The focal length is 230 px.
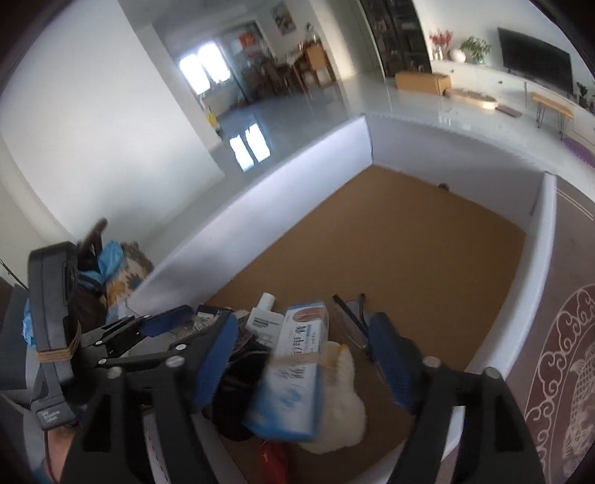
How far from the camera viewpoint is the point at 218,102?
3479 millimetres

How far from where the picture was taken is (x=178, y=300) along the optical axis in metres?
0.302

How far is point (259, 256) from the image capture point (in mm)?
336

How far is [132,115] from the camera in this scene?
1062 mm

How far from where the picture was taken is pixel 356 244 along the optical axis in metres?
0.281

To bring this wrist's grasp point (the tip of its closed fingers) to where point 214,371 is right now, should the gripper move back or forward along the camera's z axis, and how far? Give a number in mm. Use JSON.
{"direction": "back", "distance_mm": 48}

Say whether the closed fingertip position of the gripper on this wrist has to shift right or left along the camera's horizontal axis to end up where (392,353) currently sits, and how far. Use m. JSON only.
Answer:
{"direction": "right", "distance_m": 0.035}

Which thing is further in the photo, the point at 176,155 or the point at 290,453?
the point at 176,155

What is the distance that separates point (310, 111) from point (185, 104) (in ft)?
5.834

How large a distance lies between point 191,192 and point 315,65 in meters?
3.113

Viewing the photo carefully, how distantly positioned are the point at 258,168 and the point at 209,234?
5.556 ft

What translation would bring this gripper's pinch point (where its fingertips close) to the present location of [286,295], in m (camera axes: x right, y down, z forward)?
(-0.019, 0.011, 0.145)

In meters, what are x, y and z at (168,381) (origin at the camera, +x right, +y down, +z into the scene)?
(-0.045, 0.043, 0.060)

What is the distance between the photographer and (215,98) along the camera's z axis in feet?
11.123

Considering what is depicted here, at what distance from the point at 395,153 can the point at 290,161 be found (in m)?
0.164

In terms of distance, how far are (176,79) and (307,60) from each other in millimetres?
2119

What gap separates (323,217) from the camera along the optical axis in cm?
33.4

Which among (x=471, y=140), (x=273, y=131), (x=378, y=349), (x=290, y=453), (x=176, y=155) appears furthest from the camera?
(x=273, y=131)

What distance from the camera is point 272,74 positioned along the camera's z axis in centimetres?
322.7

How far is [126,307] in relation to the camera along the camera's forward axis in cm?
24.0

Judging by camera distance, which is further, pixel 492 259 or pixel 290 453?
pixel 492 259

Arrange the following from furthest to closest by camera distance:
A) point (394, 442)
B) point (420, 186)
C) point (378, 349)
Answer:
point (420, 186) → point (394, 442) → point (378, 349)

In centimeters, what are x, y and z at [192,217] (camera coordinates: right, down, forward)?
(-88.7, -31.2, 172.1)

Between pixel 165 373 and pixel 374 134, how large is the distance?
38.7cm

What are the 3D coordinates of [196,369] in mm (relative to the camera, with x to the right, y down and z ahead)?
(-38, 42, 70)

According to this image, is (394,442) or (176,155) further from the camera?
(176,155)

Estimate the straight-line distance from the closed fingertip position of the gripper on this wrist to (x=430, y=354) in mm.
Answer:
136
